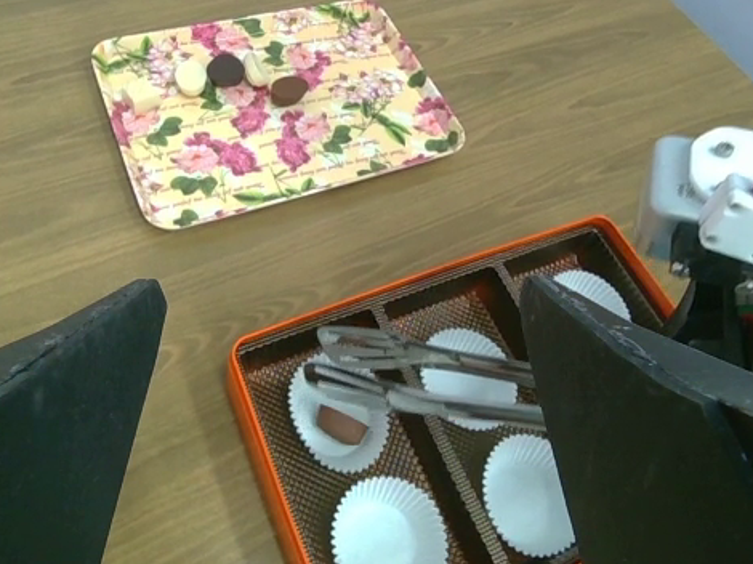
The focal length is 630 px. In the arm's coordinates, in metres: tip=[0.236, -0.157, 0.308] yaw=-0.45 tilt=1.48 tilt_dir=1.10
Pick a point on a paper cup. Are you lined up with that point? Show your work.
Paper cup: at (369, 452)
Where the gripper would land, going straight down: (270, 500)
Offset right in the picture ~ 0.062 m
Offset up in the picture ~ 0.033 m
Picture right, in the arm's axes = (cos(yaw), sin(yaw)) = (cos(-0.45), sin(-0.45)) = (0.900, -0.435)
Picture up, in the arm's axes = (-sin(yaw), cos(yaw)) = (0.435, 0.900)
Move = offset right * picture right + offset up * picture up = 0.062 * (0.900, -0.435) + 0.033 * (0.435, 0.900) = (0.070, 0.003) m
Goal = tip + move = (0.236, -0.157) + (0.070, 0.003) = (0.306, -0.154) m
Distance to move = sqrt(0.070**2 + 0.003**2) = 0.070 m
Lined up (within 0.02 m)? 0.070 >= 0.02, so no
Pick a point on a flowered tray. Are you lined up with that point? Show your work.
Flowered tray: at (358, 143)
Where the gripper would land, going straight down: (270, 500)
Offset right in the picture ~ 0.061 m
Offset up in the picture ~ 0.304 m
Picture right, in the arm's axes = (cos(yaw), sin(yaw)) = (cos(-0.45), sin(-0.45)) = (0.900, -0.435)
Picture up, in the arm's axes = (-sin(yaw), cos(yaw)) = (0.435, 0.900)
Move = offset right * picture right + offset up * picture up = 0.061 * (0.900, -0.435) + 0.304 * (0.435, 0.900) = (0.187, 0.247) m
Goal = tip + move = (0.236, -0.157) + (0.187, 0.247) = (0.423, 0.090) m
Distance to move = sqrt(0.187**2 + 0.247**2) = 0.310 m
Lined up (within 0.02 m)? 0.310 >= 0.02, so no
